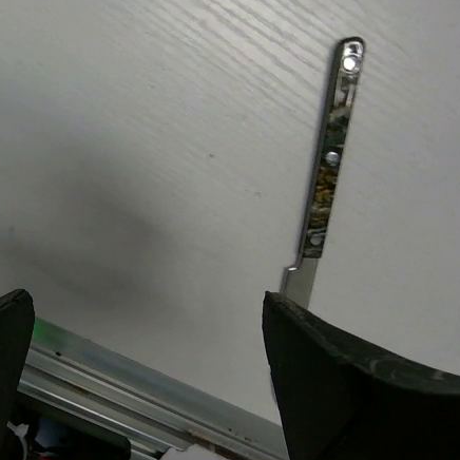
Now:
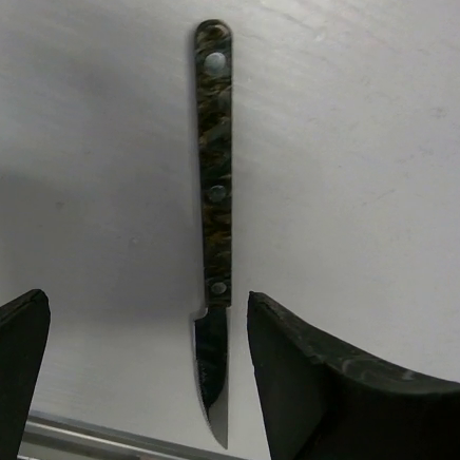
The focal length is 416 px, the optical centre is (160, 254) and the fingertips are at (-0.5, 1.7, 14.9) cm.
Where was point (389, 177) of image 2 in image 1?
[444, 168]
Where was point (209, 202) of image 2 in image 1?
[325, 164]
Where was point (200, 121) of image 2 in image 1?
[333, 103]
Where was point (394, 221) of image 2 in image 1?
[444, 203]
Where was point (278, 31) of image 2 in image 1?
[388, 52]
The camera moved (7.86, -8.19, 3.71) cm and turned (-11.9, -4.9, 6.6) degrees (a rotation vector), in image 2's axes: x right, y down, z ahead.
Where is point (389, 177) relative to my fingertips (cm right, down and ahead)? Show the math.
Match in image 1: (444, 168)
Lens distortion: small
Corrected for the turn = (444, 168) rotated by (11.9, 4.9, -6.6) degrees = (507, 22)
Disparity in y = 22 − 177 = -155 px
Pixels from centre = 22 − 254 = -232 px
Depth = (focal length × move down − pixels from centre × move ahead) ÷ disparity = (416 × (-8.19) − (-232) × 3.71) ÷ (-155) = (-3407.04 − (-860.72)) ÷ (-155) = -2546.32 ÷ (-155) = 16.4 cm
Right of the camera = (x − centre x) × depth ÷ focal length = (389 − 160) × 16.4 ÷ 416 = 9.0 cm
Down from the camera = (y − centre y) × depth ÷ focal length = (177 − 254) × 16.4 ÷ 416 = -3.0 cm
Offset = (right, down, depth) − fingertips = (9.0, -3.0, 16.4) − (-0.5, 1.7, 14.9) = (9.5, -4.7, 1.5) cm
Would closing now pinch that exact spot? no
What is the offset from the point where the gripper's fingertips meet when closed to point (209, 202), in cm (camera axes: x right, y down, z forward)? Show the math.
Match in image 1: (325, 164)
Lens distortion: small
Corrected for the turn = (325, 164) rotated by (11.9, 4.9, -6.6) degrees = (364, 39)
Disparity in y = 39 − 202 = -163 px
Pixels from centre = 39 − 254 = -215 px
Depth = (focal length × move down − pixels from centre × move ahead) ÷ disparity = (416 × (-8.19) − (-215) × 3.71) ÷ (-163) = (-3407.04 − (-797.65)) ÷ (-163) = -2609.39 ÷ (-163) = 16.0 cm
Right of the camera = (x − centre x) × depth ÷ focal length = (209 − 160) × 16.0 ÷ 416 = 1.9 cm
Down from the camera = (y − centre y) × depth ÷ focal length = (202 − 254) × 16.0 ÷ 416 = -2.0 cm
Offset = (right, down, depth) − fingertips = (1.9, -2.0, 16.0) − (-0.5, 1.7, 14.9) = (2.4, -3.7, 1.1) cm
Would closing now pinch that exact spot? no
